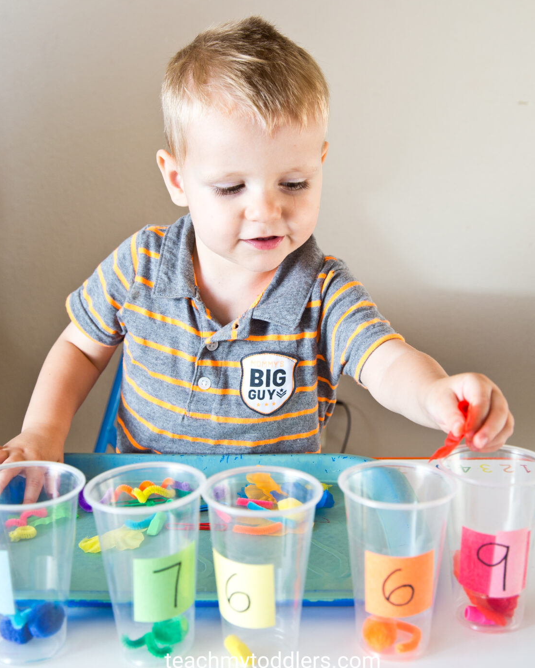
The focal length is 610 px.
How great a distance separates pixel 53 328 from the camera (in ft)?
4.51

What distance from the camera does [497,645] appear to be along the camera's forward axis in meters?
0.47

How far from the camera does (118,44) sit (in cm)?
123

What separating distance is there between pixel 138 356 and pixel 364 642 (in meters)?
0.53

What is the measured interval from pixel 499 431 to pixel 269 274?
47 centimetres

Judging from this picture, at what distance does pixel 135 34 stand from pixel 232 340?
763 millimetres

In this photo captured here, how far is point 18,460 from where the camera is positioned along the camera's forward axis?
65 centimetres

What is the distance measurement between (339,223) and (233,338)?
0.61 m

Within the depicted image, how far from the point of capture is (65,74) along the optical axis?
1239mm

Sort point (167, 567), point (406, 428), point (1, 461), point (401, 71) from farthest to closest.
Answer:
point (406, 428) > point (401, 71) > point (1, 461) > point (167, 567)

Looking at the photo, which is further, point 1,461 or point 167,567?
point 1,461

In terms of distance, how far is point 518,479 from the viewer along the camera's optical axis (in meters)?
0.51

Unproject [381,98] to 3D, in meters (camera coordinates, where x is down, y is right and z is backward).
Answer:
(-0.48, 0.23, -1.25)

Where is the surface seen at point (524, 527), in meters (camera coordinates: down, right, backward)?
(0.15, 0.20, -0.48)

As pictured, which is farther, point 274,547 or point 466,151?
point 466,151

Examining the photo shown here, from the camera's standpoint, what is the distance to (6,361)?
1384 millimetres

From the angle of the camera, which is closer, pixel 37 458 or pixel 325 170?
pixel 37 458

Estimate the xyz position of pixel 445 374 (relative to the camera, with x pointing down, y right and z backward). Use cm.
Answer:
(4, 18, -61)

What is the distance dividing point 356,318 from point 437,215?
0.63 meters

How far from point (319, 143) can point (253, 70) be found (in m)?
0.11

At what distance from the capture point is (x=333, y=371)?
83 cm

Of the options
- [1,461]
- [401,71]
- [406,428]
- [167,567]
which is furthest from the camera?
[406,428]

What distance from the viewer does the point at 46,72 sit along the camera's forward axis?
123 centimetres
